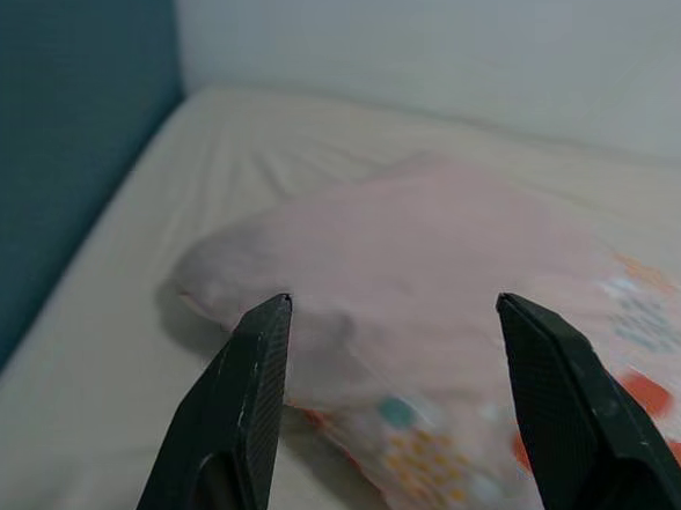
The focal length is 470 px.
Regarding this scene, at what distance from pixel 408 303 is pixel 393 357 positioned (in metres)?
0.043

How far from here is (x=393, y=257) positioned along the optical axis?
0.376 meters

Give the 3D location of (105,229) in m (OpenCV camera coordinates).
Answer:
(-0.283, -0.031, 0.574)

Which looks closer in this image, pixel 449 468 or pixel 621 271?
pixel 449 468

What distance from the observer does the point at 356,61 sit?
862 mm

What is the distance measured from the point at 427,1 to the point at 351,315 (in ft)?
2.208

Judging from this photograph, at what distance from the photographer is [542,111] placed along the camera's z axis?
88.9 centimetres

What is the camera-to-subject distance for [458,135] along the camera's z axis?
2.859 ft

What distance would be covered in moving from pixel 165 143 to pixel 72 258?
248 mm

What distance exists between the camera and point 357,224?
1.372 ft

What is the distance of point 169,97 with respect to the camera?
2.695 feet

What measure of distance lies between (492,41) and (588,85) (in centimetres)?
20.1

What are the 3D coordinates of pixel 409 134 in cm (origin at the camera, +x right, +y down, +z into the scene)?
(12.6, -21.8, 85.1)

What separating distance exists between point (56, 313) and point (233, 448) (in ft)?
1.634

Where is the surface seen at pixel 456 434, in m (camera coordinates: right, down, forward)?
(0.073, 0.112, 0.291)

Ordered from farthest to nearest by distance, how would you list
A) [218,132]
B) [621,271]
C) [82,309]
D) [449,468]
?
[218,132] > [82,309] > [621,271] > [449,468]

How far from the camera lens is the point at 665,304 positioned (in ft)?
1.154

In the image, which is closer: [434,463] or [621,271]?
[434,463]

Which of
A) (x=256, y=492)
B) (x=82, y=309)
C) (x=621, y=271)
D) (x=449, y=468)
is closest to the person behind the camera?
(x=256, y=492)

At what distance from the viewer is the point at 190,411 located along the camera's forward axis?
0.075 m

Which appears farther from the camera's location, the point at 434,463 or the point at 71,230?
the point at 71,230

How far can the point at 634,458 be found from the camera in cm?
6.5

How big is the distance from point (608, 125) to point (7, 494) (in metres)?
1.034
